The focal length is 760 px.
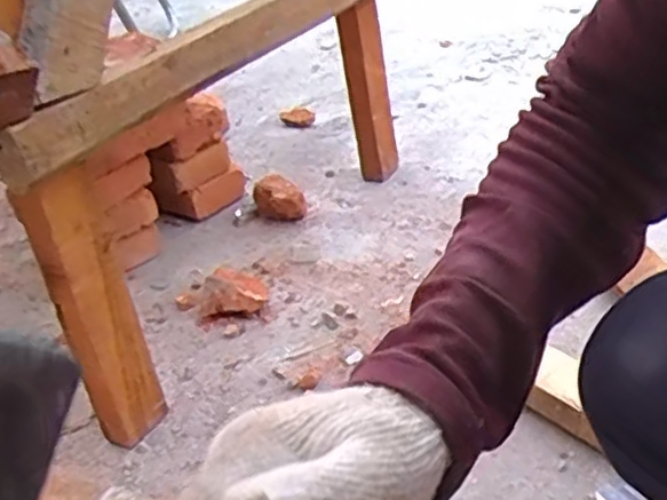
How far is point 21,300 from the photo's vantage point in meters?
1.009

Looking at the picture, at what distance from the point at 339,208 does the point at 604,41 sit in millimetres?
756

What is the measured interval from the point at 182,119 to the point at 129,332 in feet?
1.324

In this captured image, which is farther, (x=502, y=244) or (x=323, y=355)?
(x=323, y=355)

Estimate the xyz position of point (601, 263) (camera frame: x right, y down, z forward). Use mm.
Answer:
(140, 7, 392)

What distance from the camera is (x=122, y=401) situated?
0.728 m

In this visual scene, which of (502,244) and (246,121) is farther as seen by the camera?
(246,121)

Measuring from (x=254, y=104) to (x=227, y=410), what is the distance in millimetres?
852

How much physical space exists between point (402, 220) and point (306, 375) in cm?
32.7

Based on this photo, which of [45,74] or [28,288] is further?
[28,288]

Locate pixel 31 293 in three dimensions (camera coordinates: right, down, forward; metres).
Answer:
(-0.397, 0.057, 1.026)

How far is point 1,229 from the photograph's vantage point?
1190 millimetres

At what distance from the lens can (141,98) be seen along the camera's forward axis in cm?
66.3

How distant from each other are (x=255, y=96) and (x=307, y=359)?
2.712ft

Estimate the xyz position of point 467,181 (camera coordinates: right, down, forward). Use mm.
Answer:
(198, -101, 1119)

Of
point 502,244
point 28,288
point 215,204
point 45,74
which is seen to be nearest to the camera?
point 502,244

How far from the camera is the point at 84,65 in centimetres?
60.9

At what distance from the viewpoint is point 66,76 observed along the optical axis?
1.959 feet

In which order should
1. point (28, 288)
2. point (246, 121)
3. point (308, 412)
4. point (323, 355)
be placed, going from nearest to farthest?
point (308, 412) → point (323, 355) → point (28, 288) → point (246, 121)

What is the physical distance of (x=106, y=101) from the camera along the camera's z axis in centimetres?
63.2

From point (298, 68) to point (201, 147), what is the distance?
610 millimetres

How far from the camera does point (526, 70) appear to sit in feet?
4.719

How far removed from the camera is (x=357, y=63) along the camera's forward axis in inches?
42.55
